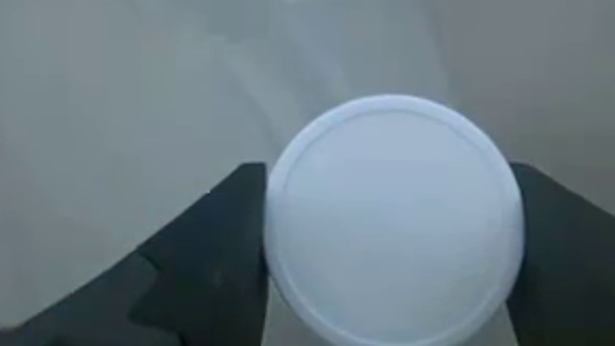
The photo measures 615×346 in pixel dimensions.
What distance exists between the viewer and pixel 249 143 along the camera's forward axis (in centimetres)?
18.1

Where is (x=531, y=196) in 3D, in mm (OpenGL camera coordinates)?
(30, -3, -95)

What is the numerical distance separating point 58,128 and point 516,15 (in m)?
0.118

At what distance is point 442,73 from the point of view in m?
0.186

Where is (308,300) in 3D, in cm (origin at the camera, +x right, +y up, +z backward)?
(0.0, -1.6, -9.2)

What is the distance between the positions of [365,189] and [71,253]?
0.105 m

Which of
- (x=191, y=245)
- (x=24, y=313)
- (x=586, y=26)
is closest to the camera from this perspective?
(x=191, y=245)

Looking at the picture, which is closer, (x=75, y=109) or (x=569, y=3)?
(x=569, y=3)

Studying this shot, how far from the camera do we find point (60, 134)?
0.179m

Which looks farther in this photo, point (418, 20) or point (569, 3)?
point (418, 20)

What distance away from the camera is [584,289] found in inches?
3.03

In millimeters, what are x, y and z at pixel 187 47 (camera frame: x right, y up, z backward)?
(-33, 34, -185)

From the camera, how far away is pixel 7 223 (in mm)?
174

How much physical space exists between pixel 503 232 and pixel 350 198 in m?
0.021

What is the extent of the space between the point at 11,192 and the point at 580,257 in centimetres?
14.4

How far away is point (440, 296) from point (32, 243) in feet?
0.388

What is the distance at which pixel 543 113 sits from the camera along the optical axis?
145mm

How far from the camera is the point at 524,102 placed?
0.499 ft

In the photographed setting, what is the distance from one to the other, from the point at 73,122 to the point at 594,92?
127mm

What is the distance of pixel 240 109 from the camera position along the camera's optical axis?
0.183 meters

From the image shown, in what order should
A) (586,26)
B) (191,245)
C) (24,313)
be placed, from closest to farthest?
(191,245) < (586,26) < (24,313)

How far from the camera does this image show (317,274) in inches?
3.63
